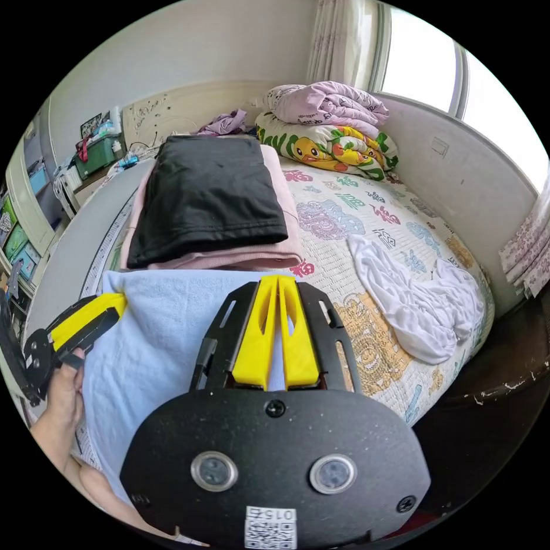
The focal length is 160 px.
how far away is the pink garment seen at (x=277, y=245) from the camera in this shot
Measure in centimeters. Roughly 25.0 cm from the viewpoint.
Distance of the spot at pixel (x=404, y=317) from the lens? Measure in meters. Estimated at 0.259 m.
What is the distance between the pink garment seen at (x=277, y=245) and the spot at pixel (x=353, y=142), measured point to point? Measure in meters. approx 0.875 m
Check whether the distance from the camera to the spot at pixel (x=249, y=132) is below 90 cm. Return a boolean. false
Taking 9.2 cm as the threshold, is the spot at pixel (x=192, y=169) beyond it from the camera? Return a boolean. true
